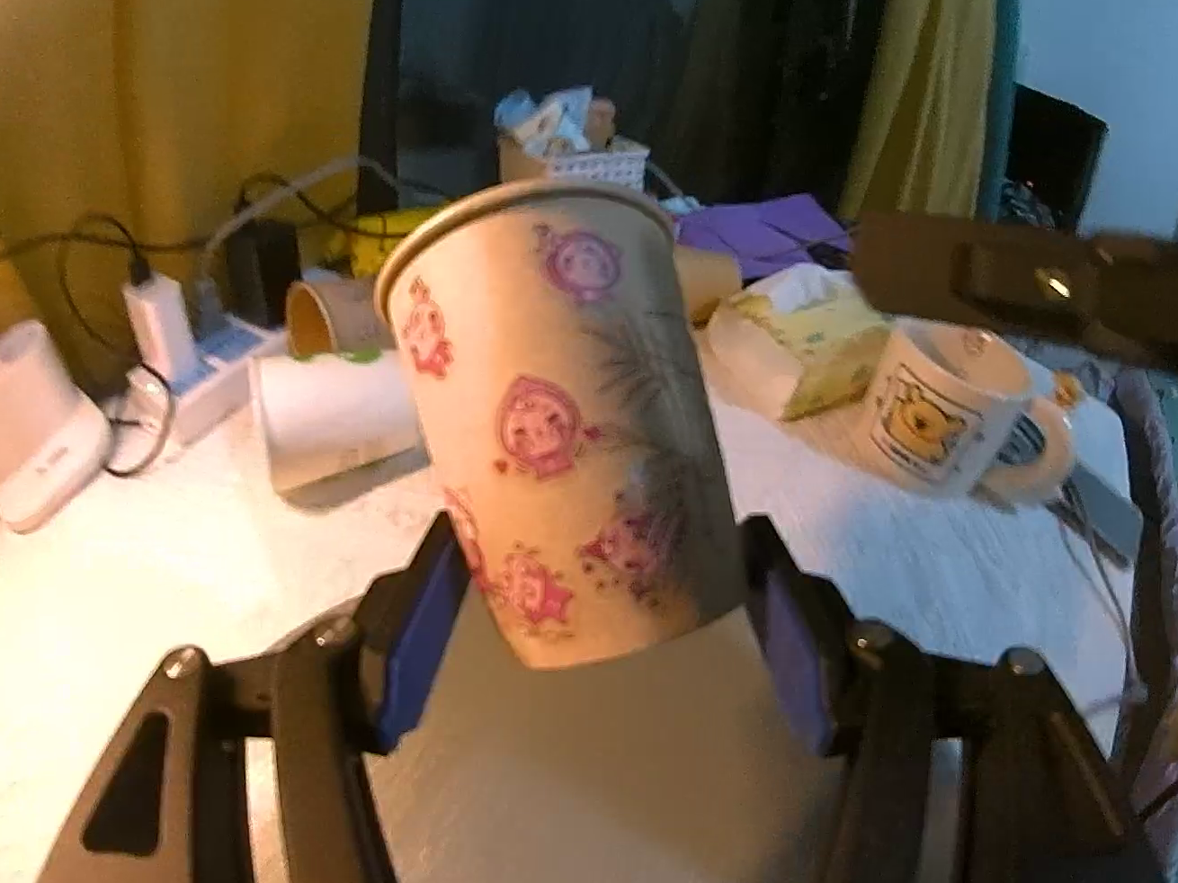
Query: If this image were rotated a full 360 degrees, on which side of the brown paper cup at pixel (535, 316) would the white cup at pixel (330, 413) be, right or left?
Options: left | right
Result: left
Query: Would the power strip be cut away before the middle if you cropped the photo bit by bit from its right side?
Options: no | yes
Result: no
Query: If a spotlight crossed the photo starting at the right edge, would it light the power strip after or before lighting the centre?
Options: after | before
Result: after
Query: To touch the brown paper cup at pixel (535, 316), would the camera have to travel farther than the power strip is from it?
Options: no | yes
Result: no
